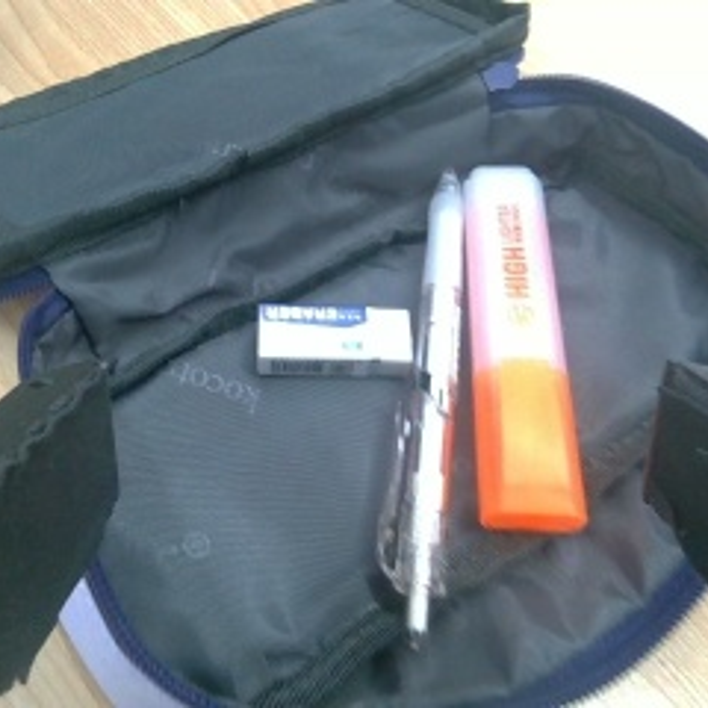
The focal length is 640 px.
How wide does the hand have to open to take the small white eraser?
0.019 m wide.

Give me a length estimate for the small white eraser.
Roughly 0.043 m at its longest.

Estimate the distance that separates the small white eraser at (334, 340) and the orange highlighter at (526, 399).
Approximately 0.053 m.

